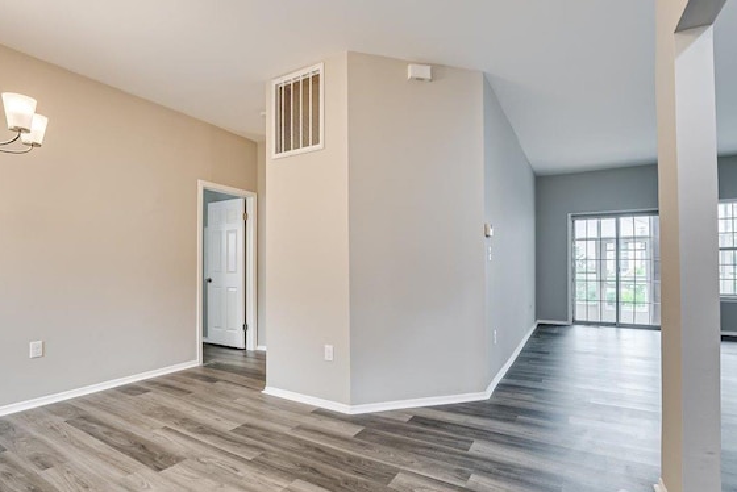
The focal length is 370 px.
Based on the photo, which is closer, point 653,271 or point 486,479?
point 486,479

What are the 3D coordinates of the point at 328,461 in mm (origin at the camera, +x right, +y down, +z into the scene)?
(-234, 1254, 2104)

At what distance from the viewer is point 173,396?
10.3 feet

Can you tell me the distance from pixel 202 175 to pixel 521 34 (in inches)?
139

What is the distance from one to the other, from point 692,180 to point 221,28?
9.47 ft

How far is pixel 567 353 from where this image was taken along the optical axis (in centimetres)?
467

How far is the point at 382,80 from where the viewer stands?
119 inches

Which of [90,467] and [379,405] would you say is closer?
[90,467]

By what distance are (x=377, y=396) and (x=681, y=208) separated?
225 cm

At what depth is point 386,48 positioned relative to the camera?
2.90 m

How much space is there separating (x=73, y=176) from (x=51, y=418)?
1.98 meters

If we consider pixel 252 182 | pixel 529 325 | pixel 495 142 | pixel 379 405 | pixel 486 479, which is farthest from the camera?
pixel 529 325

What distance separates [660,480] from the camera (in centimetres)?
184

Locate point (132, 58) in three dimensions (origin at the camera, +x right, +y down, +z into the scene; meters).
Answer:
(-1.92, -1.52, 3.04)

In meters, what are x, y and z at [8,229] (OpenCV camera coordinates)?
(-2.78, -0.12, 2.82)

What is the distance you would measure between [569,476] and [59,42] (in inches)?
176

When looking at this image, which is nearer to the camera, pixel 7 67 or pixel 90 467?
pixel 90 467

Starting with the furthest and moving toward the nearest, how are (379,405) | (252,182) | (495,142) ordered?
1. (252,182)
2. (495,142)
3. (379,405)

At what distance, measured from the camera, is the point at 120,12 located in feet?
8.12

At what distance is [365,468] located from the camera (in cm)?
202

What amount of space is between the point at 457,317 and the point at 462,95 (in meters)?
1.87

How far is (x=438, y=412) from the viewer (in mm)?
2808

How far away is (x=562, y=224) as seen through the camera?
6956 millimetres
